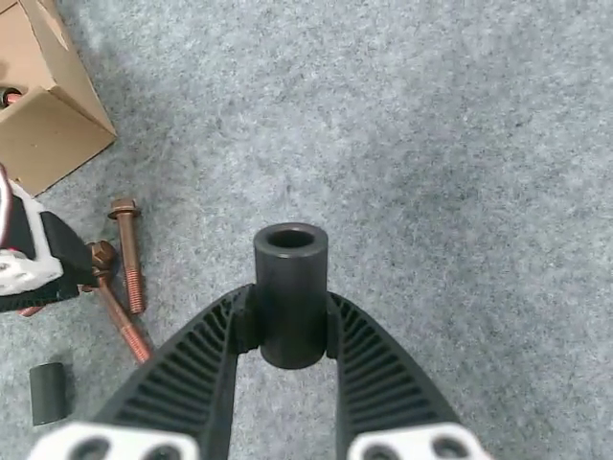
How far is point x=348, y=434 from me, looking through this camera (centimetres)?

8.1 cm.

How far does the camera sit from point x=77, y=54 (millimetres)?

337 mm.

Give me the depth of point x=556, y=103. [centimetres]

25.8 cm.

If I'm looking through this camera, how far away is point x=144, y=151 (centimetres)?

30.8 cm.

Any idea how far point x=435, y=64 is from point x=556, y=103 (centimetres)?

7.6 cm.

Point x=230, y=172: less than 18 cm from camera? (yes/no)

No.

